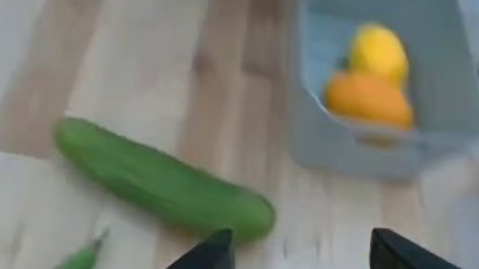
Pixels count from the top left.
Question: Turned upside down by a half turn, would the image show the lemon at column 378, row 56 in its right half?
Answer: No

Question: Tap the cucumber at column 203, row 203 on its left side, camera view. Does the cucumber end up closer or farther, relative to the lemon?
Answer: Closer

Question: Pulling a blind down over this picture from the top, which disappears first: the lemon or the cucumber?
Answer: The lemon

Question: Reading the picture as a north-up map, is the cucumber further south than the lemon?
Answer: Yes

